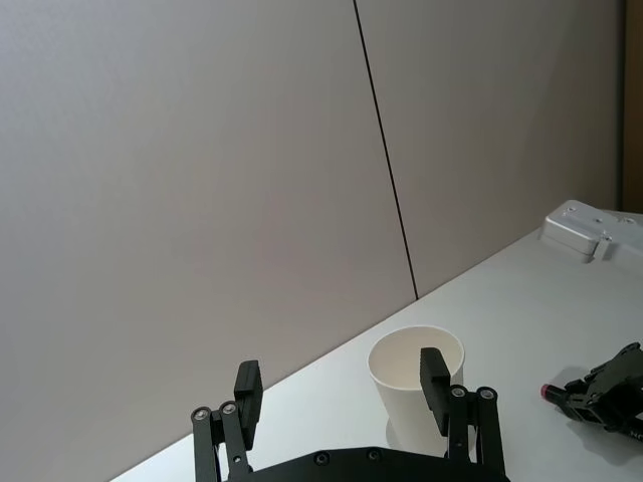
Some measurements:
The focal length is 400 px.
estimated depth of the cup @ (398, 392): 0.322 metres.
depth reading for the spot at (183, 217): 0.452 metres.
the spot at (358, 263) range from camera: 0.581 metres.
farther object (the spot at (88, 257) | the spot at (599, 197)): The spot at (599, 197).
